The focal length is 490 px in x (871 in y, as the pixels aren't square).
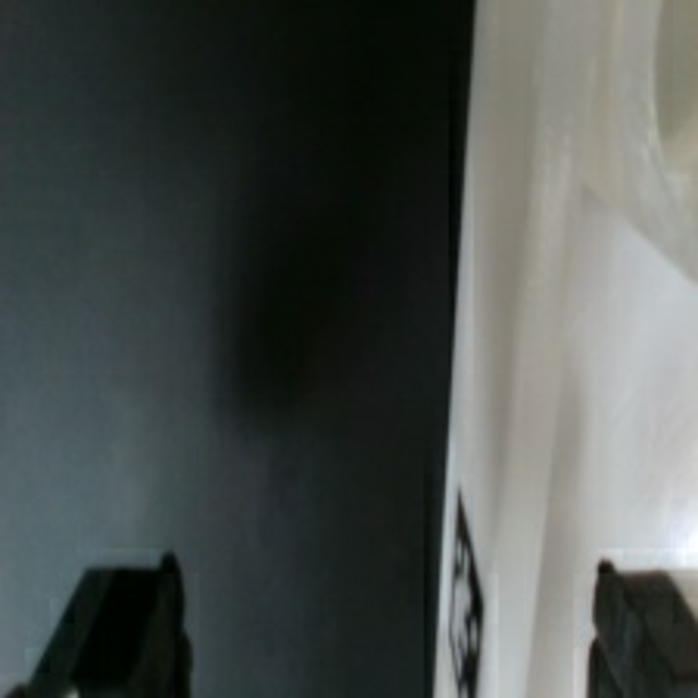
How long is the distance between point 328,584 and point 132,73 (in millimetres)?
67

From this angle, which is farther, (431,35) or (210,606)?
(210,606)

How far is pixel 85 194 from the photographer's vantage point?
0.088 m

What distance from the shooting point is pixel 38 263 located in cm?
9.1

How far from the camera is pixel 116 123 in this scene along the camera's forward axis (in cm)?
8.5

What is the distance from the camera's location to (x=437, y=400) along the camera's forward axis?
0.095 m

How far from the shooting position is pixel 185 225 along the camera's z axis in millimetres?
89

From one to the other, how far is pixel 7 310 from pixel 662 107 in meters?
0.118

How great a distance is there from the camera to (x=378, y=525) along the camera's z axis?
0.102 meters

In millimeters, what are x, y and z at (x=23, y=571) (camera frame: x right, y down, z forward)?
(-71, 27, 105)

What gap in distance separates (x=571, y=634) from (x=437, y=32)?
0.246 feet

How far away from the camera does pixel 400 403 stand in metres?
0.096

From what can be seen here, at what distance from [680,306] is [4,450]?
13.1 centimetres

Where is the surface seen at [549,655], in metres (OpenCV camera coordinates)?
(0.042, 0.038, 0.106)

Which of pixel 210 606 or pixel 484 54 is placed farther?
pixel 210 606

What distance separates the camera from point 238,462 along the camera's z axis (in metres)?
0.099

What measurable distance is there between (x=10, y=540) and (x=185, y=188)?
0.059 m

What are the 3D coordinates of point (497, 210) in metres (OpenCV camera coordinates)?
(0.025, -0.013, 0.086)

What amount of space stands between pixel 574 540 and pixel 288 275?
6.5cm

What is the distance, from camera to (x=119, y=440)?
9.8 cm
